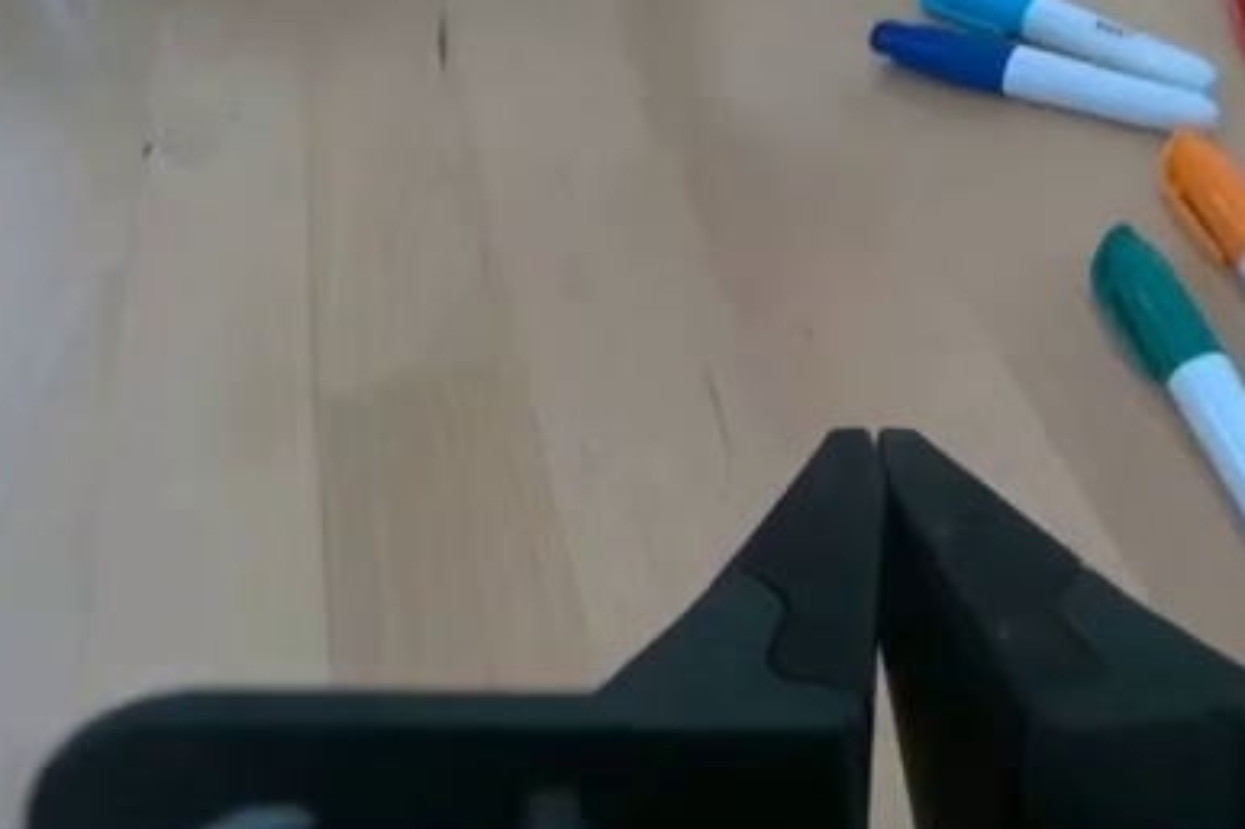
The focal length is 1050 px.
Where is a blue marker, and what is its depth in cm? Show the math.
Location: (975, 59)
Endpoints: (872, 34), (1213, 119)
Apparent span = sqrt((1213 - 872)**2 + (119 - 34)**2) = 351 px
Real span ~ 8.7 cm
Distance = focal length * real span / apparent span = 1050 * 8.7 / 351 = 26.0 cm
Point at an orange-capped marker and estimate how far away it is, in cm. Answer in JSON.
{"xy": [1220, 208], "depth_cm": 22.5}
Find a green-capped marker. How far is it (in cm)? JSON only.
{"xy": [1143, 295], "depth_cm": 21.1}
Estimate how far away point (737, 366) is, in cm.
22.5
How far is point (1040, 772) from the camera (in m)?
0.059
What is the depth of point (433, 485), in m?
0.215
